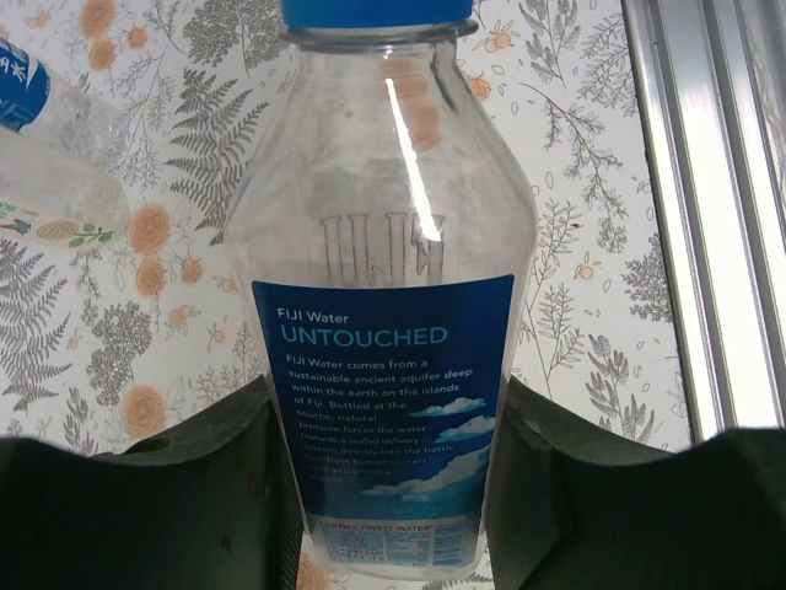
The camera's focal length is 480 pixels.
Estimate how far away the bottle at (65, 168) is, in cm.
36.5
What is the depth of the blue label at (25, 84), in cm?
32.0
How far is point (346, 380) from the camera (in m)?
0.081
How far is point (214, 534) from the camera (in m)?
0.063
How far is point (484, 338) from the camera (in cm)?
7.9
